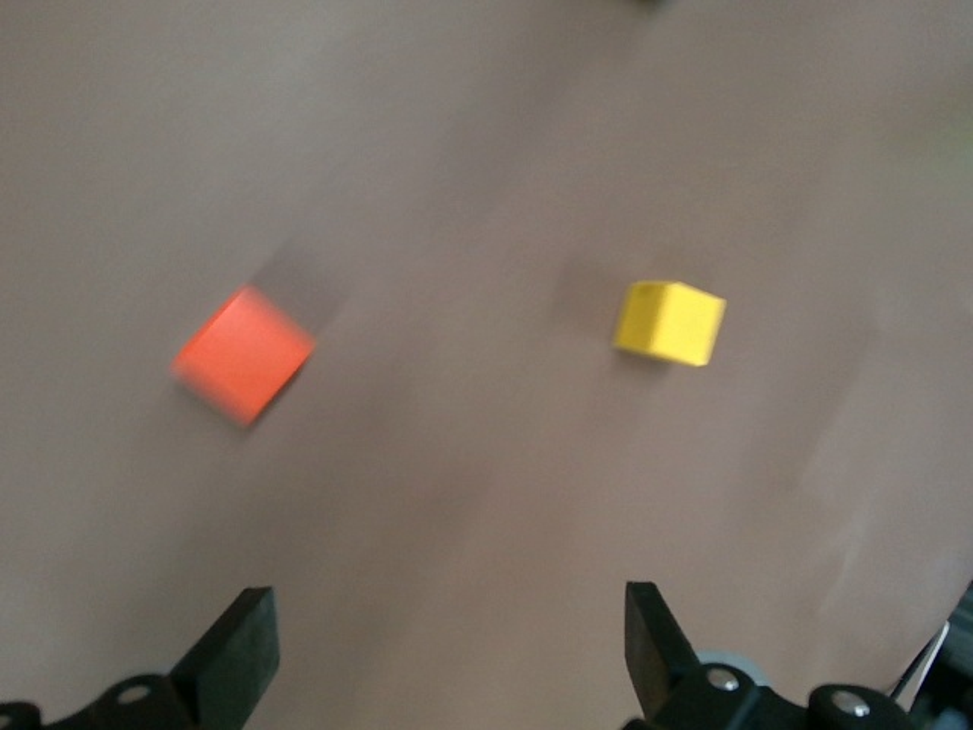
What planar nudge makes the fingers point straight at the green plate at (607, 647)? There isn't a green plate in this view.
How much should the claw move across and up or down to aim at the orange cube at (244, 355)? Left 0.121 m / up 0.058 m
